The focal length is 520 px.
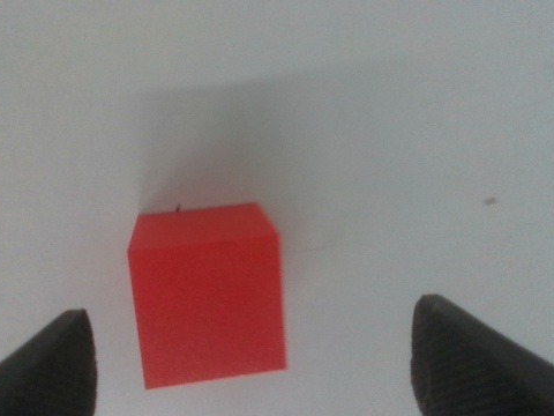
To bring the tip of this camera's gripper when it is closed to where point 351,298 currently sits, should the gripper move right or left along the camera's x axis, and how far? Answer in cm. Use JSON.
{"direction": "right", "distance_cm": 3.7}

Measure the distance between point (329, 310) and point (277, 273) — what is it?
7.2cm

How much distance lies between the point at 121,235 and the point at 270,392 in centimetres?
9.6

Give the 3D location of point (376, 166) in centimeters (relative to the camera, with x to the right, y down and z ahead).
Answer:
(4.3, -1.8, 22.7)

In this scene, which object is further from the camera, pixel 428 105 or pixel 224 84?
pixel 428 105

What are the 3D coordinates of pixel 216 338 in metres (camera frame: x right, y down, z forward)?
(-0.019, 0.041, 0.163)

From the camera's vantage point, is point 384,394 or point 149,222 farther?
point 384,394

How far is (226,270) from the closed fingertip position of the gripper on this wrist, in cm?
4.6

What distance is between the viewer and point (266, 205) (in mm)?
218

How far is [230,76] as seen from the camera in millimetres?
206

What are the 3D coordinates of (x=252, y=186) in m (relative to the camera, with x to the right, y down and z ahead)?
(-0.010, -0.009, 0.215)

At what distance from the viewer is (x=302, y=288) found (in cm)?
22.8

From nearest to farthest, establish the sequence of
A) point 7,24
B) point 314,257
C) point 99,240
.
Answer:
point 7,24
point 99,240
point 314,257

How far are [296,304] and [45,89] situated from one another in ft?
0.435

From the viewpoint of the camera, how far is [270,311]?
16.8cm

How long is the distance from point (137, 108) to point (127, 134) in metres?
0.011

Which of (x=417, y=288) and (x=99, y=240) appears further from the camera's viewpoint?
(x=417, y=288)

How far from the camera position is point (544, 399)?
0.253 feet

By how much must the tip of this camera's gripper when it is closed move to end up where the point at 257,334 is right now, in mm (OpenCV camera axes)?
(-2, 9, 48)

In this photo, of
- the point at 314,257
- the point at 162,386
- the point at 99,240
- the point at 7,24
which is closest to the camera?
the point at 162,386

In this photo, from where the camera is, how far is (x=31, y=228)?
197 mm

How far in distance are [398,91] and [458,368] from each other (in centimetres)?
14.8

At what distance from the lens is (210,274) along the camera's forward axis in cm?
16.1

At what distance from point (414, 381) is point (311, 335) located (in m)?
0.113

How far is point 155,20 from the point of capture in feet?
0.636

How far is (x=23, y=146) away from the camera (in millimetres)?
190

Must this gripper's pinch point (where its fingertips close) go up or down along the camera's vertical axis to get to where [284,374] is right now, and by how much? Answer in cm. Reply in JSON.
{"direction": "down", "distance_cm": 4.3}
